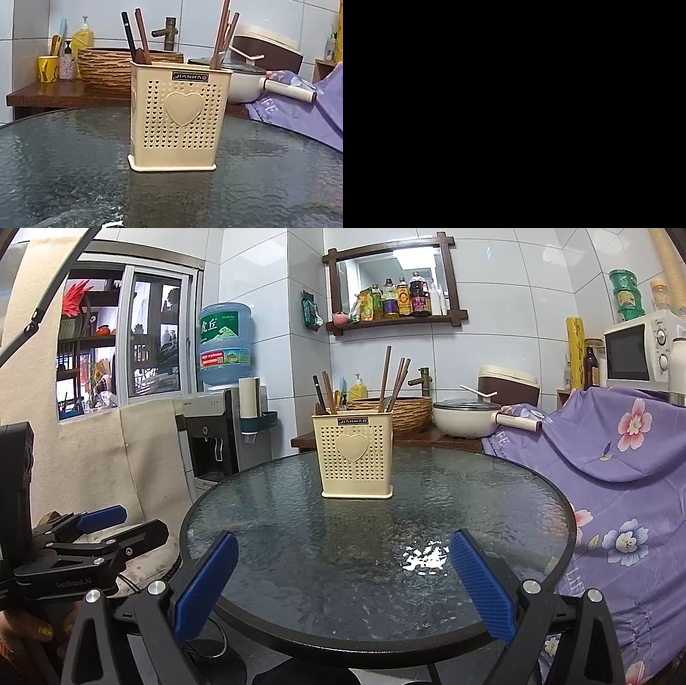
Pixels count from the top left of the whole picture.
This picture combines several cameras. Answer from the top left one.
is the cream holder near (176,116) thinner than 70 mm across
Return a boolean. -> False
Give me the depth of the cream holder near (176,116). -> 44 cm, roughly.
